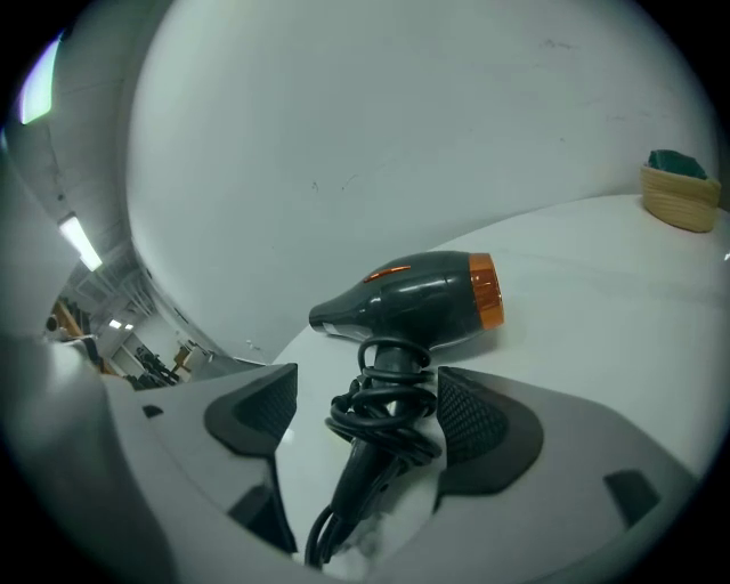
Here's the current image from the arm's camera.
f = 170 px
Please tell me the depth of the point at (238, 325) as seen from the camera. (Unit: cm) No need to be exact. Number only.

101

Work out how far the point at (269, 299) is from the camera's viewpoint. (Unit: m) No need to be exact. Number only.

0.68

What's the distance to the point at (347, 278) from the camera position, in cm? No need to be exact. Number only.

49

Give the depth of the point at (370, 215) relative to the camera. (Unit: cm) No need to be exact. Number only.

36

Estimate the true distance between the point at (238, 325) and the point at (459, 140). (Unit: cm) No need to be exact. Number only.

139

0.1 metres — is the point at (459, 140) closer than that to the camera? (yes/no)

No.

